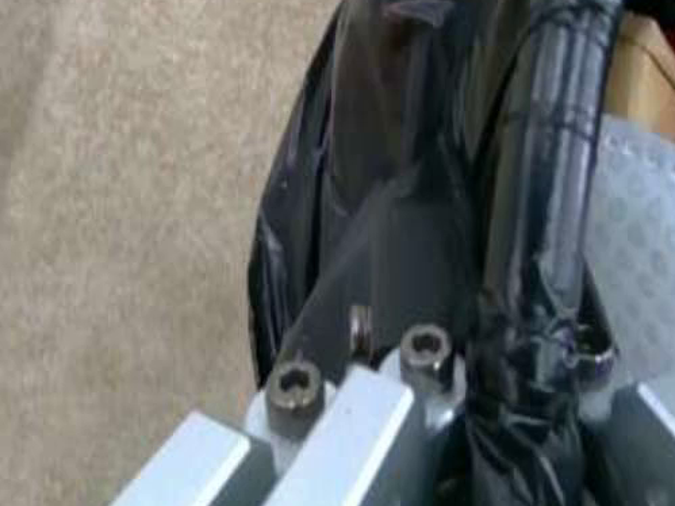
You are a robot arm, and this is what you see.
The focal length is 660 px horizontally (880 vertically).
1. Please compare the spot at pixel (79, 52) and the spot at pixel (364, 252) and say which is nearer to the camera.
spot at pixel (364, 252)
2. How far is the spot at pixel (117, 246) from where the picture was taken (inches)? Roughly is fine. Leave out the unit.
21
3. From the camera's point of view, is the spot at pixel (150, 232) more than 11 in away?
yes
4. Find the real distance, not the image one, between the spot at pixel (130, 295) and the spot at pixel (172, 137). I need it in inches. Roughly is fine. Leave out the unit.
5
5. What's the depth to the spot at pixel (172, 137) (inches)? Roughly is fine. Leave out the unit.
23
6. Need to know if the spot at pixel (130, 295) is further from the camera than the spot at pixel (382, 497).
yes
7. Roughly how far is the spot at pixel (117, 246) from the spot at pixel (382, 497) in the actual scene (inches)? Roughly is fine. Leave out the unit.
19
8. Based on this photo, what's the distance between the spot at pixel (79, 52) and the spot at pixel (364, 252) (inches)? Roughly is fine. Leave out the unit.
21
